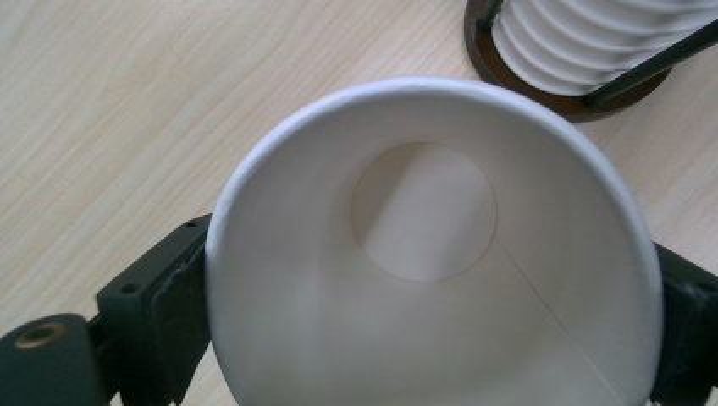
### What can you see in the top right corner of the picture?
A stack of round white items in a dark holder

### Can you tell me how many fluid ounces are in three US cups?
24 fluid ounces

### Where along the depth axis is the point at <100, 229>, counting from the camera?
19.2 cm

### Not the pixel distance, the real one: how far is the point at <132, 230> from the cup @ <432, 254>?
15.4 cm

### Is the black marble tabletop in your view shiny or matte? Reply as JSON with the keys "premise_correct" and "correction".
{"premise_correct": false, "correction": "The tabletop is not black marble; it has a light wood-grain surface."}

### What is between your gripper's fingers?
A white cup

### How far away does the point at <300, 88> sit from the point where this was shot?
19.9 cm

